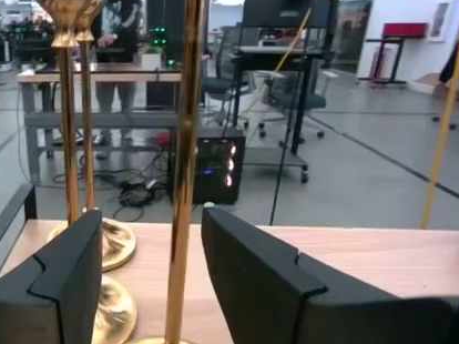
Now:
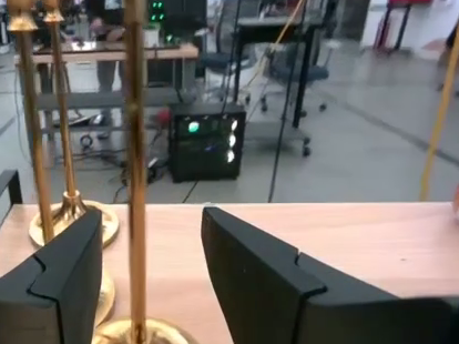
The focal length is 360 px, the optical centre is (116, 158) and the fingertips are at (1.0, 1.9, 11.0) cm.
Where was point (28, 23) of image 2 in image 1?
[71, 40]
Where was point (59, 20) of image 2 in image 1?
[88, 39]
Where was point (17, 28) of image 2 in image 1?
[62, 44]
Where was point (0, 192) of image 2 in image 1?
[18, 207]
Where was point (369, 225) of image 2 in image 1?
[384, 250]
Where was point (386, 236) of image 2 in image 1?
[400, 263]
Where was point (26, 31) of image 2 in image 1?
[69, 47]
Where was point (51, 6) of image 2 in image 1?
[83, 26]
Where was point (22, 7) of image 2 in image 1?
[69, 25]
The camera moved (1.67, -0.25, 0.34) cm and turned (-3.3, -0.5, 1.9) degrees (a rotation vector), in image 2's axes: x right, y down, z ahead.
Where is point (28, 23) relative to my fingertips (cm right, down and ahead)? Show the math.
In image 1: (71, 40)
Lens distortion: small
With the camera's turn undone = (71, 40) rotated by (3.3, 0.5, -1.9) degrees = (69, 18)
Parallax in x = 69 − 28 = 41 px
Pixels from centre = 69 − 116 = -47 px
Depth = (focal length × move right − pixels from centre × move ahead) ÷ parallax = (360 × 1.67 − (-47) × 0.34) ÷ 41 = (601.2 − (-15.98)) ÷ 41 = 617.18 ÷ 41 = 15.1 cm
Right of the camera = (x − centre x) × depth ÷ focal length = (28 − 116) × 15.1 ÷ 360 = -3.7 cm
Down from the camera = (y − centre y) × depth ÷ focal length = (23 − 158) × 15.1 ÷ 360 = -5.7 cm
Offset = (right, down, depth) − fingertips = (-3.7, -5.7, 15.1) − (1.0, 1.9, 11.0) = (-4.7, -7.6, 4.1) cm
Between the fingers? no
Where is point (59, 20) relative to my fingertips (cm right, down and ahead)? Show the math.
In image 1: (88, 39)
Lens distortion: small
With the camera's turn undone = (88, 39) rotated by (3.3, 0.5, -1.9) degrees = (86, 17)
Parallax in x = 86 − 59 = 27 px
Pixels from centre = 86 − 116 = -30 px
Depth = (focal length × move right − pixels from centre × move ahead) ÷ parallax = (360 × 1.67 − (-30) × 0.34) ÷ 27 = (601.2 − (-10.2)) ÷ 27 = 611.4 ÷ 27 = 22.6 cm
Right of the camera = (x − centre x) × depth ÷ focal length = (59 − 116) × 22.6 ÷ 360 = -3.6 cm
Down from the camera = (y − centre y) × depth ÷ focal length = (20 − 158) × 22.6 ÷ 360 = -8.7 cm
Offset = (right, down, depth) − fingertips = (-3.6, -8.7, 22.6) − (1.0, 1.9, 11.0) = (-4.6, -10.6, 11.6) cm
Between the fingers? no
